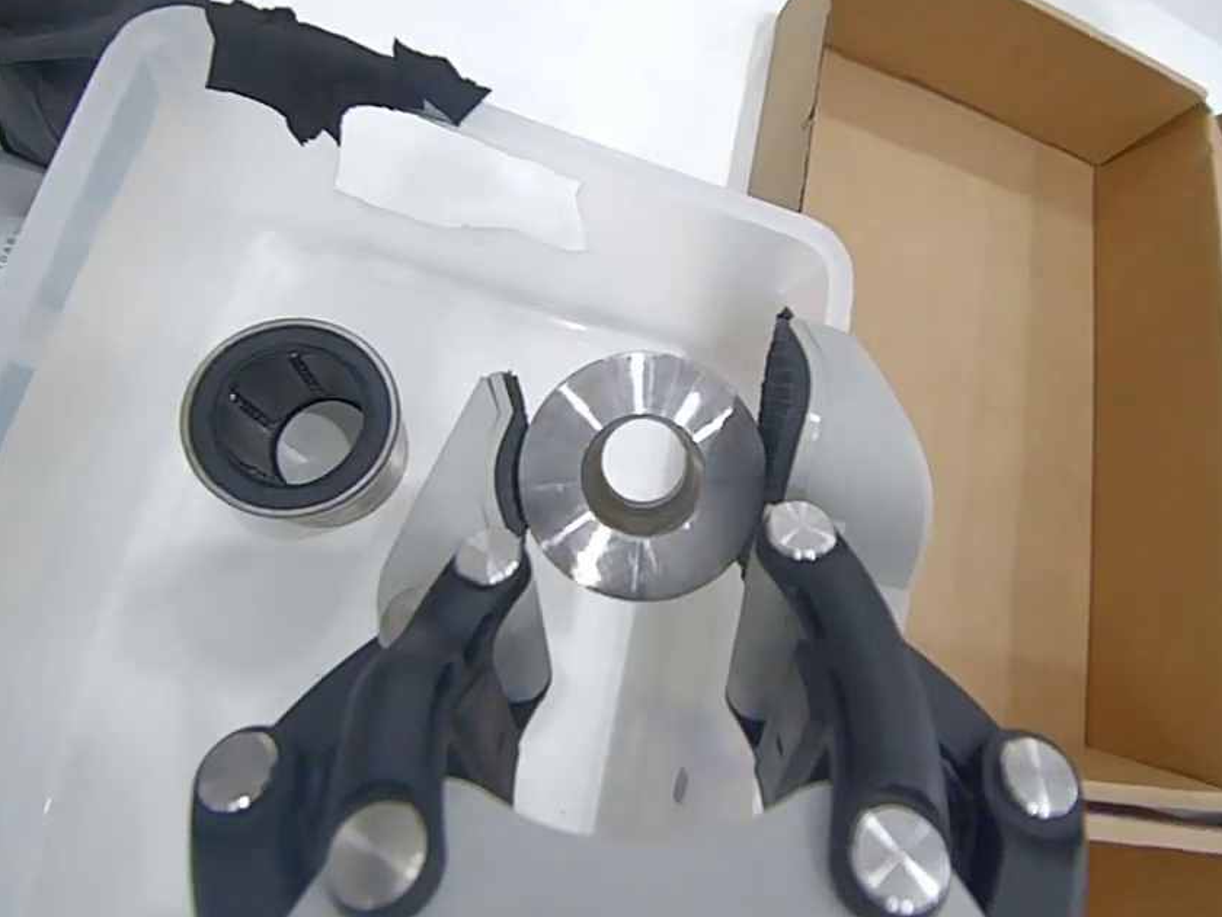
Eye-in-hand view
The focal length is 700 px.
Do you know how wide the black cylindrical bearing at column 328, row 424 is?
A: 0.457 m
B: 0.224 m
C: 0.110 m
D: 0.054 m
D: 0.054 m

